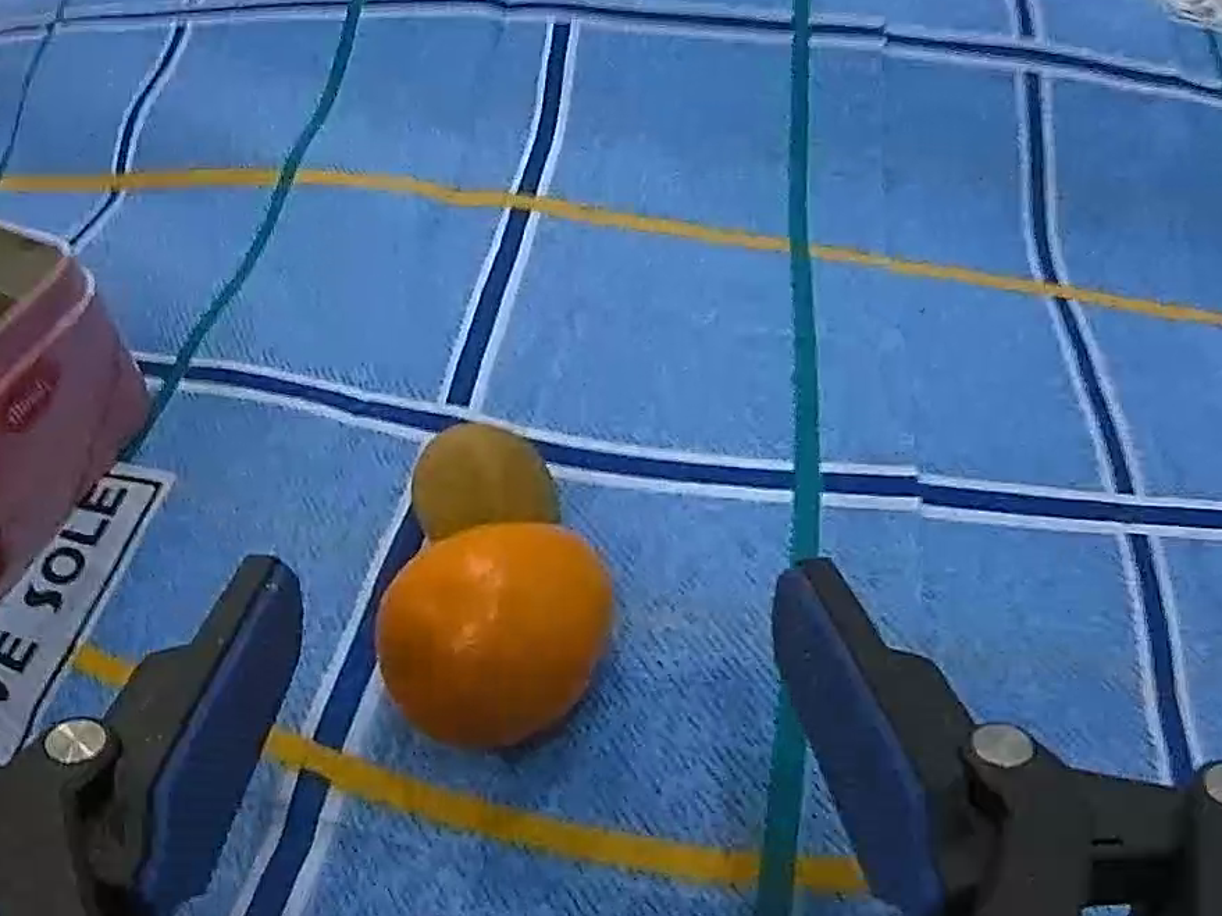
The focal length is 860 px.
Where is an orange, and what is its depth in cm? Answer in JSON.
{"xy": [495, 622], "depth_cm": 12.0}
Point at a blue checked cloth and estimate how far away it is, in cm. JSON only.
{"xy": [534, 214], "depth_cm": 23.6}
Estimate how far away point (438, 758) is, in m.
0.13
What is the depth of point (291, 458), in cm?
18.4
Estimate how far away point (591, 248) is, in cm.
22.6
